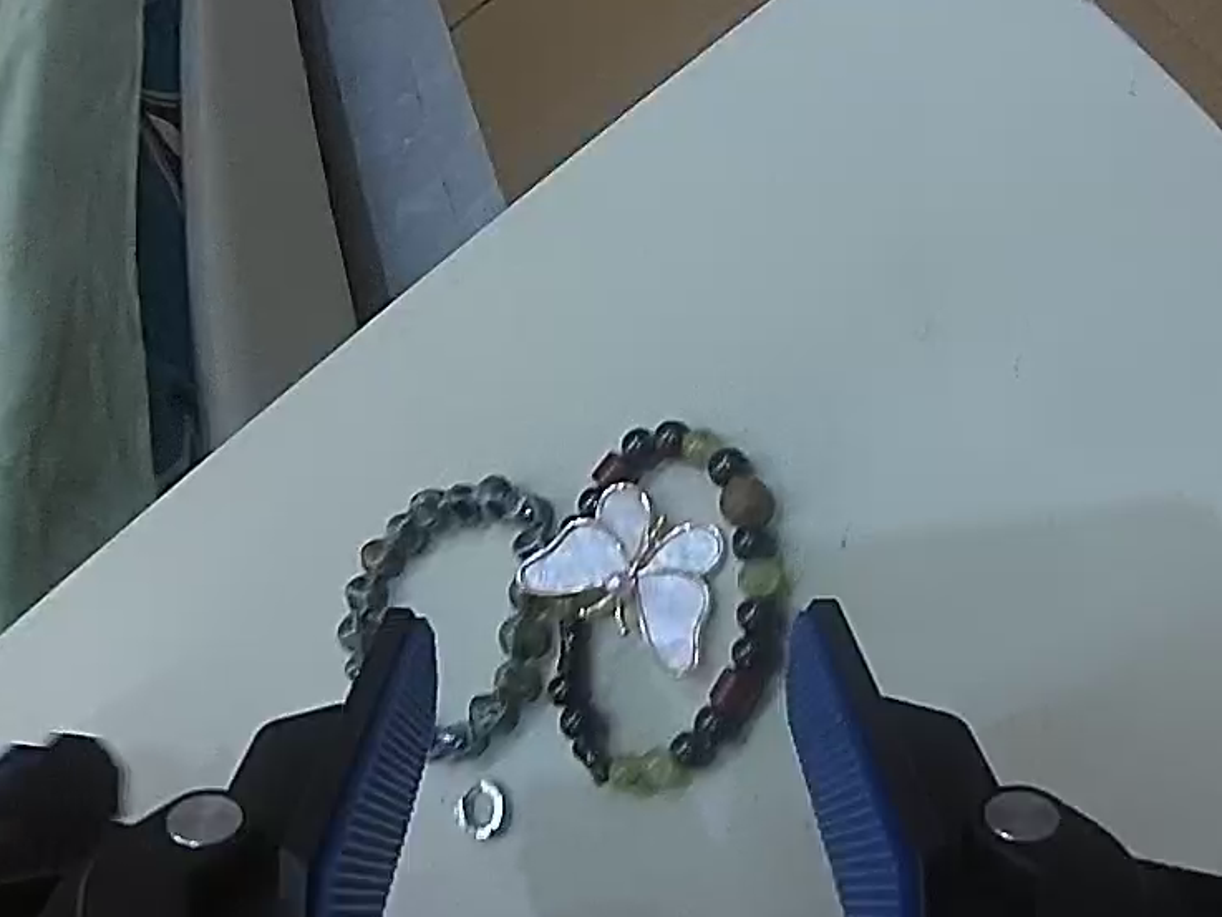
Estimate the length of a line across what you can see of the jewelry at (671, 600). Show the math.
Physical span ≈ 7.4 cm
Edges: (655, 792), (687, 427)
Span in the image = √((687 - 655)² + (792 - 427)²) = 366 px
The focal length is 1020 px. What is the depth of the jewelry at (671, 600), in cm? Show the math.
Distance = focal length × physical span / span in the image = 1020 × 7.4 / 366 = 20.6 cm
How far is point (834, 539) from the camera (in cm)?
18.7
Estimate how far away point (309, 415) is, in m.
0.285
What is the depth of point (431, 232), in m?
0.997
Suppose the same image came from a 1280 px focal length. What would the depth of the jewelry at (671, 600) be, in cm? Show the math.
Distance = focal length × physical span / span in the image = 1280 × 7.4 / 366 = 25.9 cm
